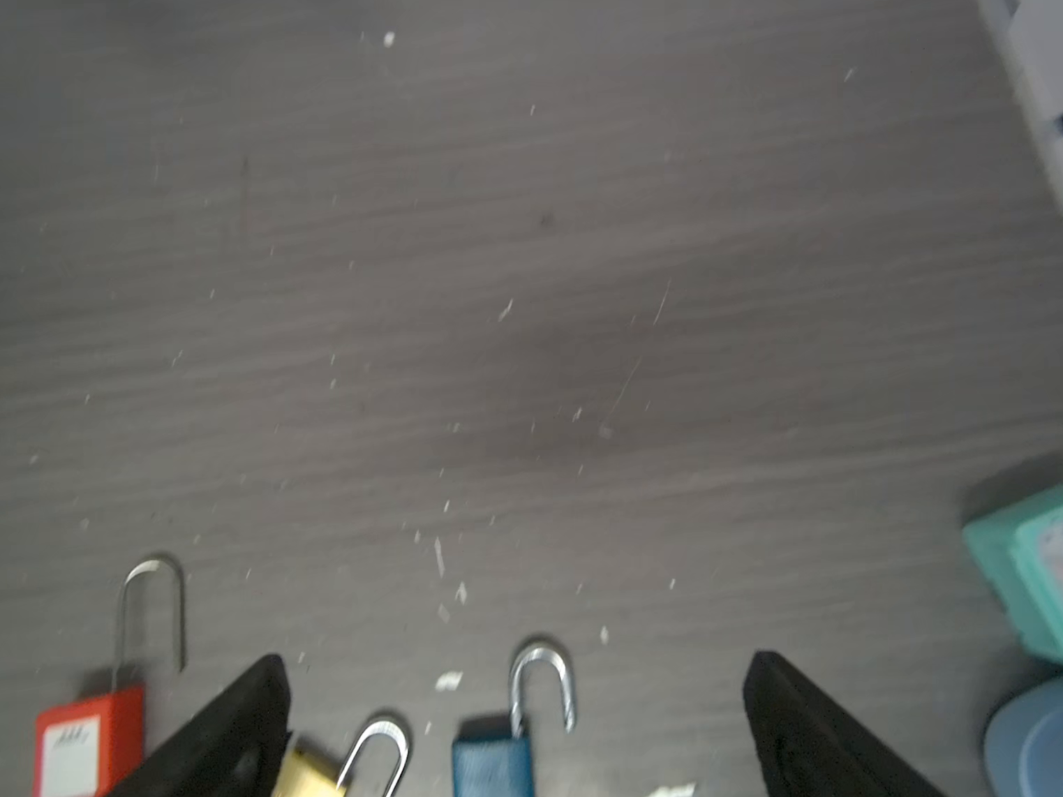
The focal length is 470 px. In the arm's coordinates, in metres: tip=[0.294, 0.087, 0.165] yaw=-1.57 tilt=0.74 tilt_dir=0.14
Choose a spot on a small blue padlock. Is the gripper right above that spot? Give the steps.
Small blue padlock: pixel (490, 758)
Going straight down, the gripper lands at: (555, 596)
Gap right in the image ≈ -0.030 m
Gap up in the image ≈ -0.065 m
Image right, in the arm's axes = (cos(yaw), sin(yaw)) = (cos(-1.57), sin(-1.57)) = (0.001, -1.000)
Image up, in the arm's axes = (-sin(yaw), cos(yaw)) = (1.000, 0.001)
Move = gap right · image right + gap up · image up = -0.030 · (0.001, -1.000) + (-0.065) · (1.000, 0.001) = (-0.065, 0.030) m
Goal = tip + move = (0.294, 0.087) + (-0.065, 0.030) = (0.229, 0.117) m
Length of the move = √((-0.065)² + 0.030²) = 0.072 m
Lined up (within 0.02 m)? 0.072 ≥ 0.02, so no
